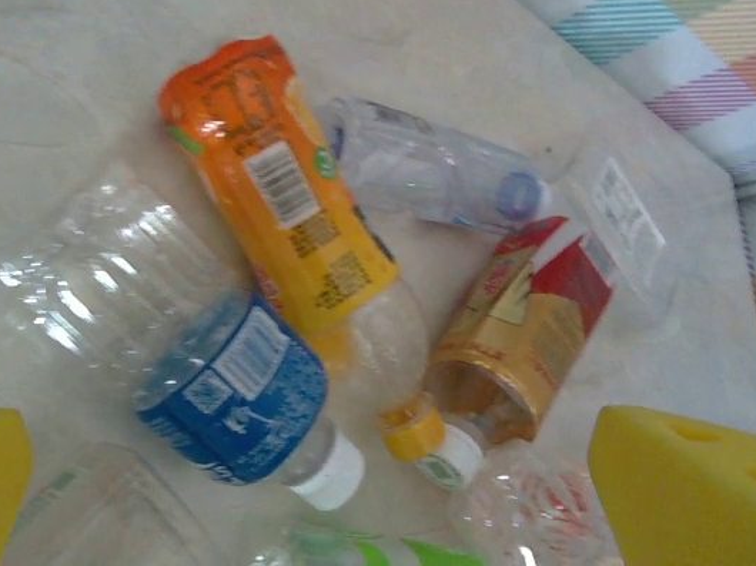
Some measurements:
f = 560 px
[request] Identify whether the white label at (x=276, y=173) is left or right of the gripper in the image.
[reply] left
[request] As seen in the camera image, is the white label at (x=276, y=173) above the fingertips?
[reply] yes
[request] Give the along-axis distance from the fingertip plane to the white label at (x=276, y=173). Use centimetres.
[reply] 15.0
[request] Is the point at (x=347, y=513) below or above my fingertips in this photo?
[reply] below
